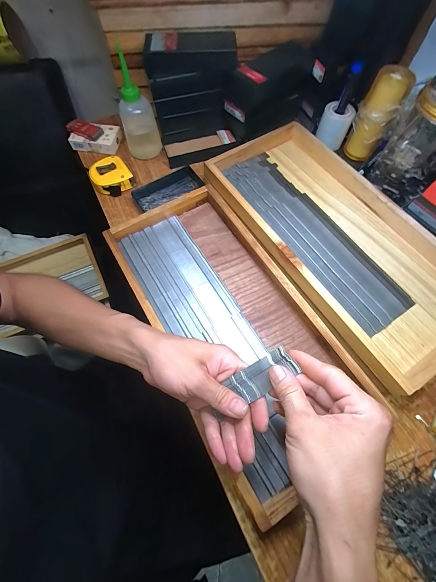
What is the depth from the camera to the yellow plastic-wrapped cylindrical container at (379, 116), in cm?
45.0
